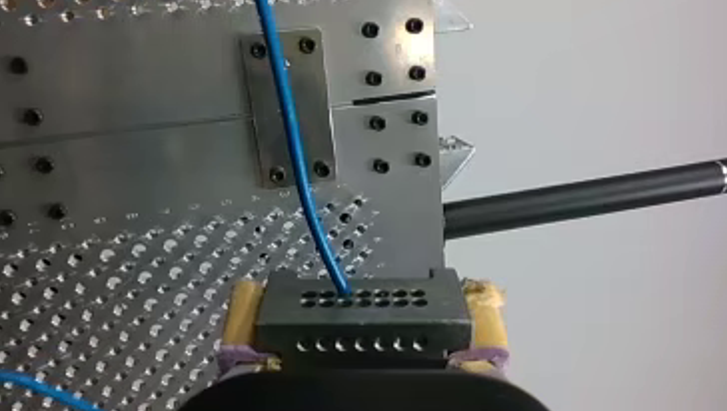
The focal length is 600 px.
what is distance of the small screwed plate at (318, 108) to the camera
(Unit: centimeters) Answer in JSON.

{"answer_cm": 39.2}

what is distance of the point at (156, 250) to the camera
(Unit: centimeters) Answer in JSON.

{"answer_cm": 40.2}

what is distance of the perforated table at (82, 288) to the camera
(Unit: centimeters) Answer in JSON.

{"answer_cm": 40.2}

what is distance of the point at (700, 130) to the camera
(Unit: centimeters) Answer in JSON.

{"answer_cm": 67.7}

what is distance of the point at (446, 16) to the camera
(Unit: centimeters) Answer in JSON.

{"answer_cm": 41.1}

